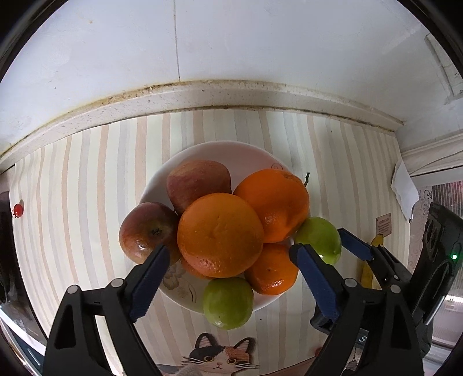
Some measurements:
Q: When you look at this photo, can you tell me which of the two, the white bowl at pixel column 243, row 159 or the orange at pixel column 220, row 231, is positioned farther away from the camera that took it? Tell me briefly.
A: Farther: the white bowl
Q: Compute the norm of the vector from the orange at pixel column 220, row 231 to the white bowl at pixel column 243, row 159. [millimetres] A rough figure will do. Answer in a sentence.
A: I get 125 mm.
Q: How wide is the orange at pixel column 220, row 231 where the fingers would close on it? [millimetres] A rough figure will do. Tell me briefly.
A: Something like 60 mm.
